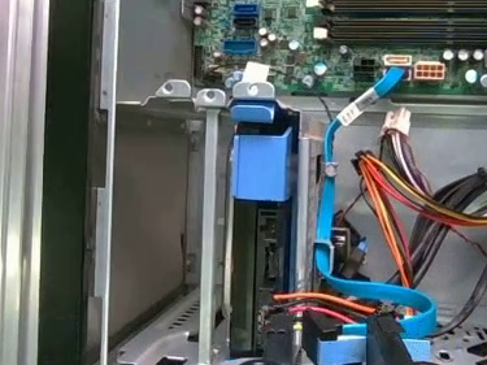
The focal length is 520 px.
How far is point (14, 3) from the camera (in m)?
0.40
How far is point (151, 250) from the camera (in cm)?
30.6
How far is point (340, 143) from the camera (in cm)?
35.7
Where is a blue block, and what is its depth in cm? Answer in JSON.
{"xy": [261, 160], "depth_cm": 21.0}
